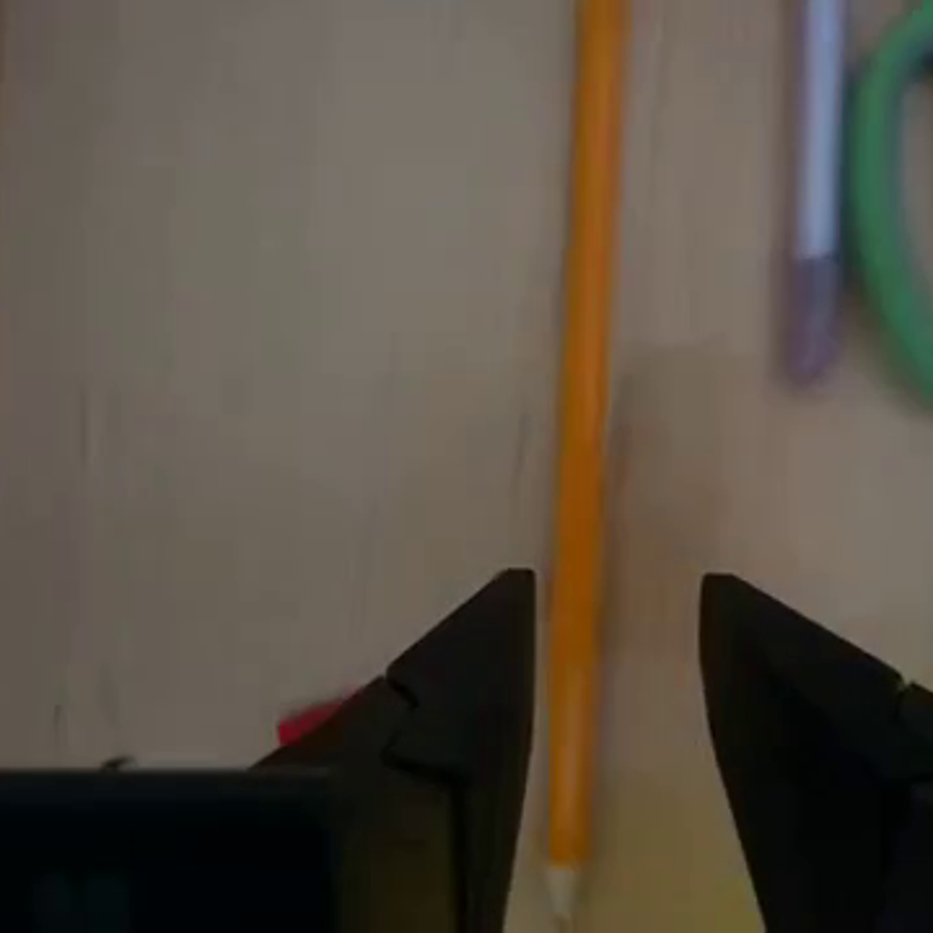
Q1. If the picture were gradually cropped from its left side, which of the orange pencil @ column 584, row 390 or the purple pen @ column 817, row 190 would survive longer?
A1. the purple pen

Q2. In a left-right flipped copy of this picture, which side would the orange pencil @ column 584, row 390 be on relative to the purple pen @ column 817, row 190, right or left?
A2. right

